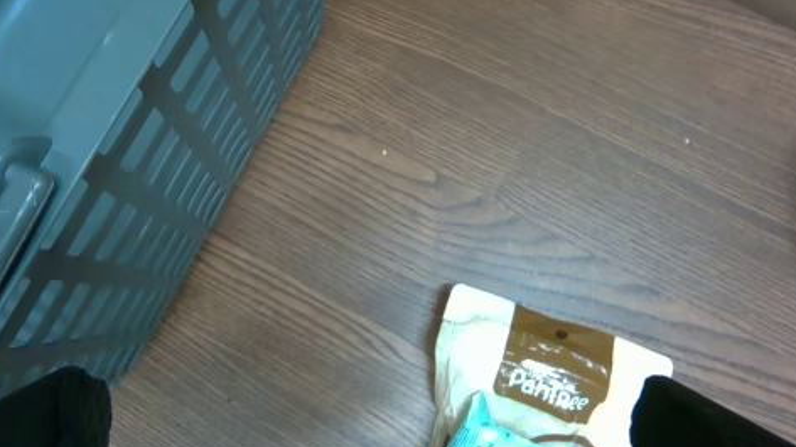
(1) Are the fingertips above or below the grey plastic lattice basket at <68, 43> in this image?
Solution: below
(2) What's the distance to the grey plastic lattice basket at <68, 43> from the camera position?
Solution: 16.5 in
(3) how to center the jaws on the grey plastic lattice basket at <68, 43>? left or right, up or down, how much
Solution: left 9.0 in / up 0.0 in
